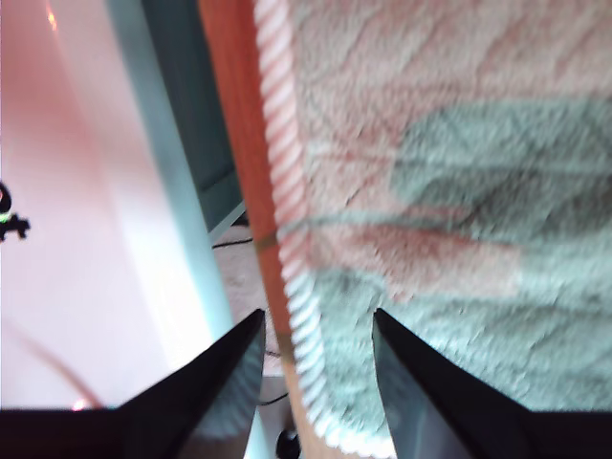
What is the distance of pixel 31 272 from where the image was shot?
0.189 metres

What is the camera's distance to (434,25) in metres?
0.114

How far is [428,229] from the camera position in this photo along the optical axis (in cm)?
13.4

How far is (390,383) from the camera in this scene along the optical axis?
0.109m

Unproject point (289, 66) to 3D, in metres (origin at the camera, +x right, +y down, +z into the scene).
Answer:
(-0.007, -0.049, 0.128)

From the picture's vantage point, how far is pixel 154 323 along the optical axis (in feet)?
0.599

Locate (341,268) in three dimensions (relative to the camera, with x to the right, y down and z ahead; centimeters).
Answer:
(1.0, 1.2, 14.7)

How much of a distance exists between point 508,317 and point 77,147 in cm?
16.1

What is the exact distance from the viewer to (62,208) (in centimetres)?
17.3

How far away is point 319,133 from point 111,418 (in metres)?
0.098

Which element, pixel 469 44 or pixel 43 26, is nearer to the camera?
pixel 469 44

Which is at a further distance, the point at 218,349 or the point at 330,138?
the point at 330,138

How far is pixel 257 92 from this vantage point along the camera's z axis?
13.4 cm

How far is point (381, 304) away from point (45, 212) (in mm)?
138

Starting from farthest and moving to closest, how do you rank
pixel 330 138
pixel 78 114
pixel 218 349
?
1. pixel 78 114
2. pixel 330 138
3. pixel 218 349

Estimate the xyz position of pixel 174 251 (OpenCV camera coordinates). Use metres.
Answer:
(-0.055, 0.008, 0.172)

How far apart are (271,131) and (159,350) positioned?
11.0 cm

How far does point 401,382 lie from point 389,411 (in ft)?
0.050

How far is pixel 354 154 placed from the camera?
132 millimetres

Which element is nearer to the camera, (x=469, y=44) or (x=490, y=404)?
(x=490, y=404)

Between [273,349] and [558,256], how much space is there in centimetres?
10.4

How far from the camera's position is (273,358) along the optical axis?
6.68 inches

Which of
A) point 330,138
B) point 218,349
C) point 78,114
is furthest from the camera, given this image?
point 78,114
